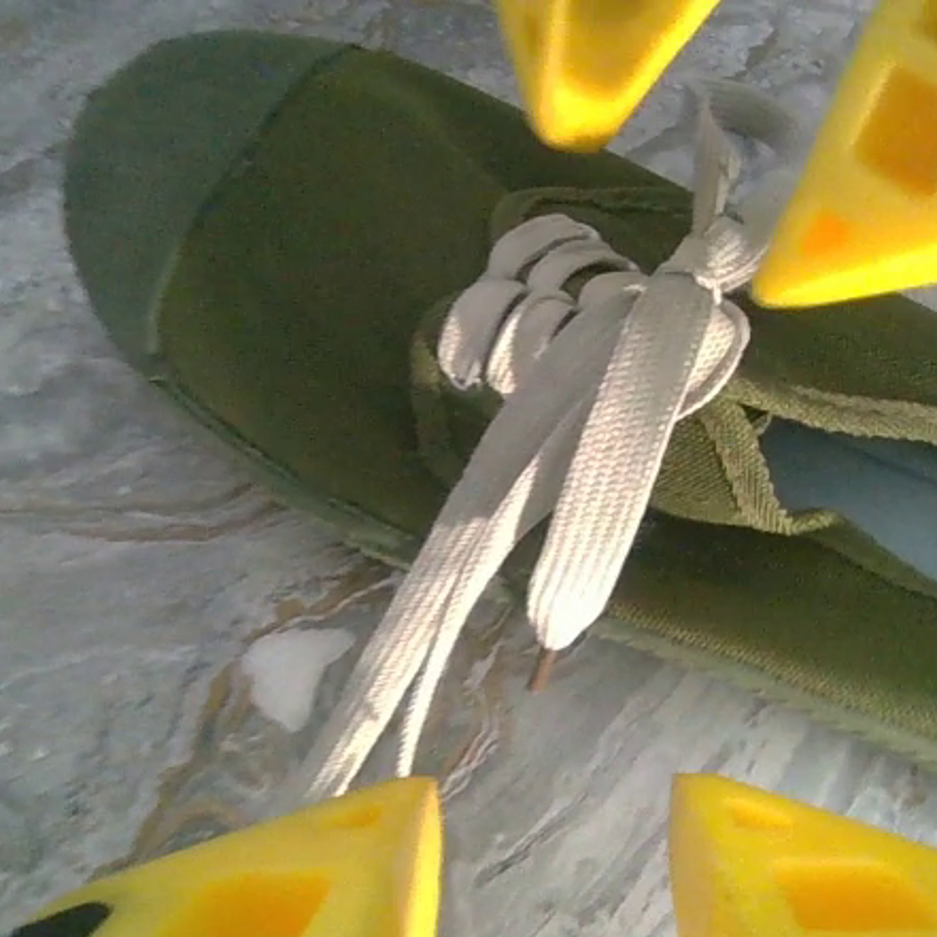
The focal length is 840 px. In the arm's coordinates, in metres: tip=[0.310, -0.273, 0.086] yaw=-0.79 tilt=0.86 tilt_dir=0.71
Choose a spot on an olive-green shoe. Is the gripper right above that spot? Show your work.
Olive-green shoe: at (449, 324)
Going straight down, the gripper lands at: (522, 844)
Error right in the image ≈ -0.016 m
Error up in the image ≈ 0.082 m
Image right, in the arm's axes = (cos(yaw), sin(yaw)) = (cos(-0.79), sin(-0.79)) = (0.704, -0.710)
Image up, in the arm's axes = (-sin(yaw), cos(yaw)) = (0.710, 0.704)
Move = error right × image right + error up × image up = -0.016 × (0.704, -0.710) + 0.082 × (0.710, 0.704) = (0.047, 0.069) m
Goal = tip + move = (0.310, -0.273) + (0.047, 0.069) = (0.357, -0.204) m
Length of the move = √(0.047² + 0.069²) = 0.083 m
Lined up (within 0.02 m)? 0.083 ≥ 0.02, so no
